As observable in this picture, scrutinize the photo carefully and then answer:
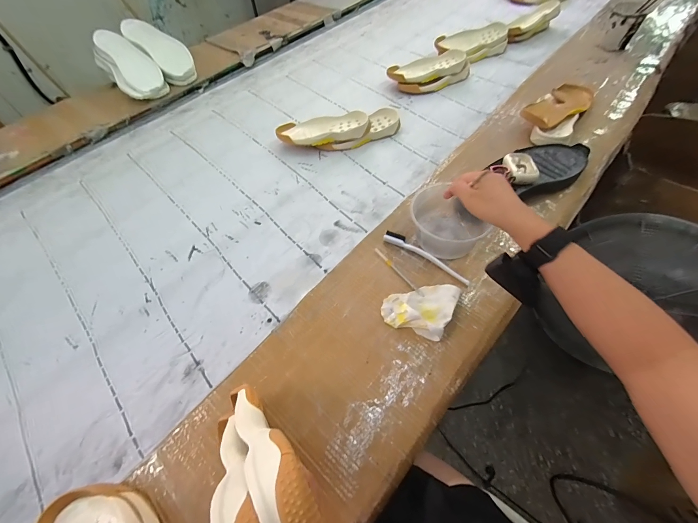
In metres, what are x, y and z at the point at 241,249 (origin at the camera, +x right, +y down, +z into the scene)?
(-0.221, -0.025, 0.625)

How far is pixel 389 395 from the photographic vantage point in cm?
42.2

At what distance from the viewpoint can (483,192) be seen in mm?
384

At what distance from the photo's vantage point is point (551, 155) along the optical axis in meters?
0.660

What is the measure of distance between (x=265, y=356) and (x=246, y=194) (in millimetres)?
413

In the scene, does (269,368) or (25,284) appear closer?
(269,368)

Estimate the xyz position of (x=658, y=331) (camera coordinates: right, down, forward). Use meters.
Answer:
(0.291, 0.066, 0.285)

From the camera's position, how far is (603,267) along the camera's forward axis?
32.5cm

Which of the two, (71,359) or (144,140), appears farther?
(144,140)

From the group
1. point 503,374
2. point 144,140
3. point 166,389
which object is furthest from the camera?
point 503,374

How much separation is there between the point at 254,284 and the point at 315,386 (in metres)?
0.233

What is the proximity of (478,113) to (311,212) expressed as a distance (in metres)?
0.578

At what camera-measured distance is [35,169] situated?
0.828 meters

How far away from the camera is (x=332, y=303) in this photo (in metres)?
0.503

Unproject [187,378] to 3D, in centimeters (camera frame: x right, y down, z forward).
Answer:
(-25.9, 18.8, 48.6)

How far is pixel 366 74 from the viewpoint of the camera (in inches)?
38.94

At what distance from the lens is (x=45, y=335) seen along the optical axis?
548 millimetres

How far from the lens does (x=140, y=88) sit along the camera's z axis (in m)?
0.918

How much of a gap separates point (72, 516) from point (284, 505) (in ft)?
1.079

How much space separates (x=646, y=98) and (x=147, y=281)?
124.8cm

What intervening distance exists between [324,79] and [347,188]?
0.524 metres

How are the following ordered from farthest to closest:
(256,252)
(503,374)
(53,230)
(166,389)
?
(503,374)
(53,230)
(256,252)
(166,389)

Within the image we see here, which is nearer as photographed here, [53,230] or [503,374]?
[53,230]
